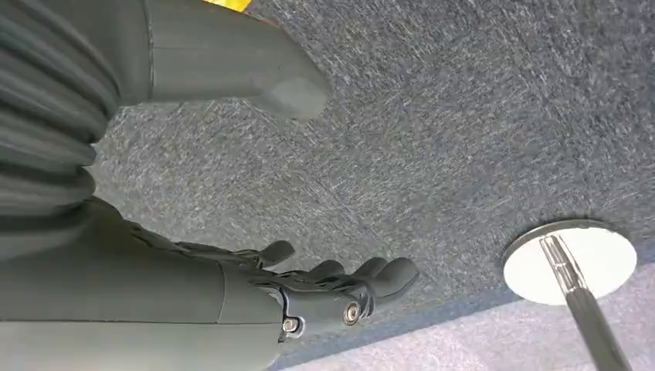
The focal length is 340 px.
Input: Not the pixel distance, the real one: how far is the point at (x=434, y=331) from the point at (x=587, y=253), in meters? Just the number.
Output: 0.594
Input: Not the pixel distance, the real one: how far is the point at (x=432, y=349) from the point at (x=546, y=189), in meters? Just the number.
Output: 0.811
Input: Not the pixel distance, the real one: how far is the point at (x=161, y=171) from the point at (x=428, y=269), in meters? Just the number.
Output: 0.862
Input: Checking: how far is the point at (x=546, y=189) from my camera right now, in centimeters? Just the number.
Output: 82.4
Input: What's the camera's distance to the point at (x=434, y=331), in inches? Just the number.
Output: 49.2
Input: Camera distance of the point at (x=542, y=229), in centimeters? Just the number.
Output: 88.4
